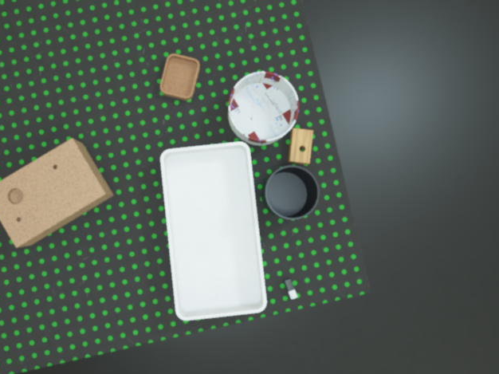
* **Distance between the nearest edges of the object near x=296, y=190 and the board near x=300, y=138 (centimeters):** 1.6 cm
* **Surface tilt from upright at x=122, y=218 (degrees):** 90 deg
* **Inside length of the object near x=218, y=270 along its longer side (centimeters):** 29.0 cm
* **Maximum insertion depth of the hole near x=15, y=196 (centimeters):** 1.2 cm
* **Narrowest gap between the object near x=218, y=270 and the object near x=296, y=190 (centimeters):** 1.5 cm
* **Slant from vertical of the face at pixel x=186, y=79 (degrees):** 90 deg
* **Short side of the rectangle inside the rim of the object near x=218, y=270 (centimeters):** 14.9 cm
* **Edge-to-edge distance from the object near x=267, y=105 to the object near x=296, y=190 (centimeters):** 5.2 cm
